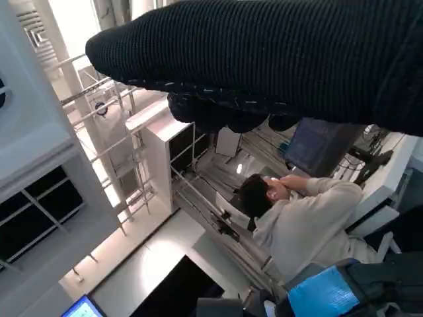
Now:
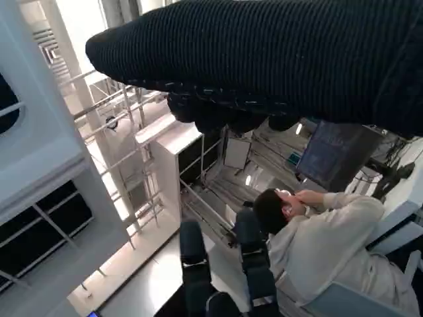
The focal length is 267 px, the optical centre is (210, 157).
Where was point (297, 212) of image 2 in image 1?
[281, 197]
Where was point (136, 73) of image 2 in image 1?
on the gripper
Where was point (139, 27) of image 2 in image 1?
on the gripper
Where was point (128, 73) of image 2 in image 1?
on the gripper
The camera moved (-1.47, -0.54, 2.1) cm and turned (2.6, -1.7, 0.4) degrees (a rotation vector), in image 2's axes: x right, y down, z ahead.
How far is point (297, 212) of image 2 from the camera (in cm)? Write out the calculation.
Match in image 1: (281, 197)
Lens distortion: small
Corrected for the turn = (281, 197) rotated by (-2.6, 1.7, -0.4) degrees = (290, 209)
Disparity in x = 290 − 297 = -7 px, too small to triangulate
Estimated depth ≈ 117.7 cm
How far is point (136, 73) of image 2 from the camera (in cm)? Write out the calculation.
Match in image 1: it moves with the camera, so can't triangulate
Estimated depth ≈ 8.5 cm
